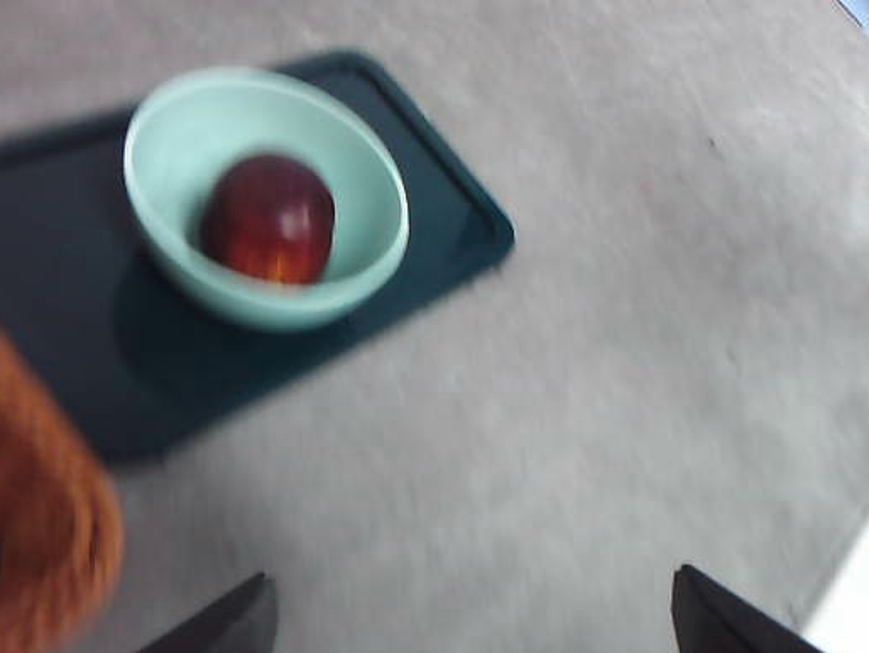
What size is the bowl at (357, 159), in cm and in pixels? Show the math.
Real size ≈ 12.5 cm
Edges: (157, 90), (366, 299)
Apparent size = √((366 - 157)² + (299 - 90)²) = 296 px
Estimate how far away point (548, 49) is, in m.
0.567
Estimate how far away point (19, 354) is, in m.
0.314
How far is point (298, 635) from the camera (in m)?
0.313
